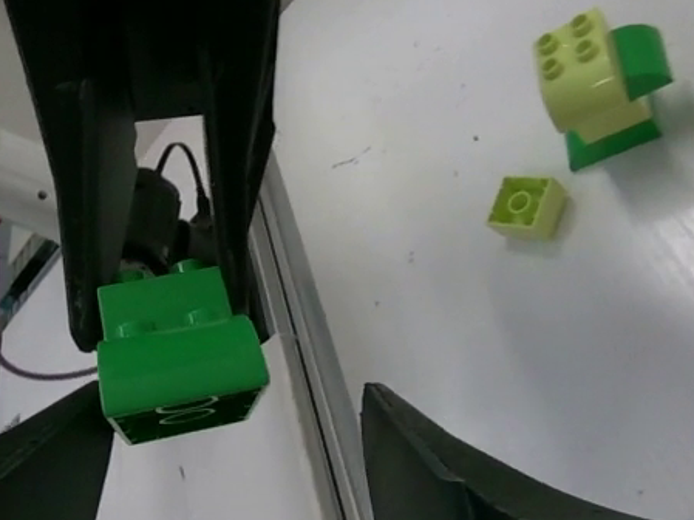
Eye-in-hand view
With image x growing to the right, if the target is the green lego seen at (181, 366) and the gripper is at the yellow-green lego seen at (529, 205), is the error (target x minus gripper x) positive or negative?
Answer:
negative
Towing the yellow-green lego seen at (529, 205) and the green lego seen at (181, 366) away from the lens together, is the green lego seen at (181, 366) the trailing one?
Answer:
yes
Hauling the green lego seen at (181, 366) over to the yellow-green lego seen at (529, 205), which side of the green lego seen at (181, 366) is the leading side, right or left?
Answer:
right
